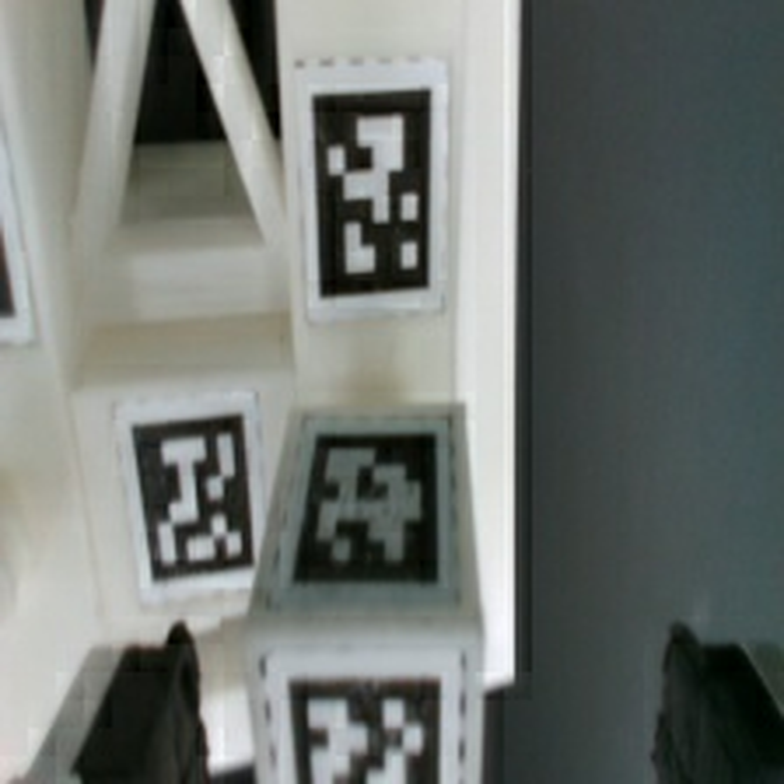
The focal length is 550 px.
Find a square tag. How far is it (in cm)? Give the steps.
Location: (190, 467)
Edge pixels: (132, 503), (261, 488)
Span in the image = sqrt((261 - 132)^2 + (503 - 488)^2) = 130 px
Real span ≈ 2.5 cm
Distance from the camera = focal length * real span / span in the image = 550 * 2.5 / 130 = 10.6 cm
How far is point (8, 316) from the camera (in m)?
0.096
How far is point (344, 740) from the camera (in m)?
0.077
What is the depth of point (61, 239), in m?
0.099
